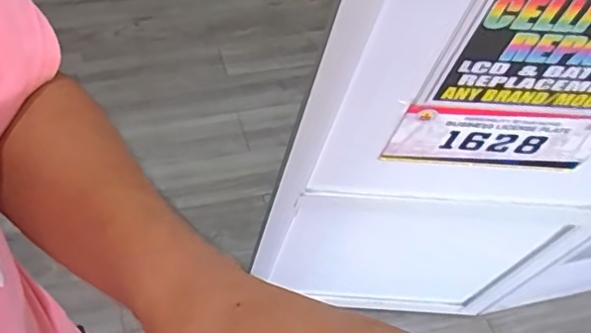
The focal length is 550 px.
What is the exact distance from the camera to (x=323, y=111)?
0.75 meters

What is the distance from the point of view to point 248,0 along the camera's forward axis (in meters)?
2.02

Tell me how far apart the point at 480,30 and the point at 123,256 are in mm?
569

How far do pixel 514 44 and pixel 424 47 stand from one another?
101 millimetres

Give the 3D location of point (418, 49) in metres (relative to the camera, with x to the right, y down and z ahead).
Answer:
(0.141, -0.142, 0.696)

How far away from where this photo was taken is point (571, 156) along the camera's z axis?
921 mm

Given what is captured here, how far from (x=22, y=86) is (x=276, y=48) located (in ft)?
5.43

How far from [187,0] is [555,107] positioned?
4.788 feet

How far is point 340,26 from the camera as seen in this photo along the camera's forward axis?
0.66 m

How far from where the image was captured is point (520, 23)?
2.219 feet

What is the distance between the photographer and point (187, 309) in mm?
183

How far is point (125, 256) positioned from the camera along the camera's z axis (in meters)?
0.23

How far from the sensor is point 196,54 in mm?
1849

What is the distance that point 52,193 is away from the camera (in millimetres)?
278

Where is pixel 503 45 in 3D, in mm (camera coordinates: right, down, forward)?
(237, -145, 705)

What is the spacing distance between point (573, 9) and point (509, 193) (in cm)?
45.3

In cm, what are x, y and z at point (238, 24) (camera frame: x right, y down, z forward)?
(-21.1, -50.8, 193.9)

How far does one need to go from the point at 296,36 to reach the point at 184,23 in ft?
1.29
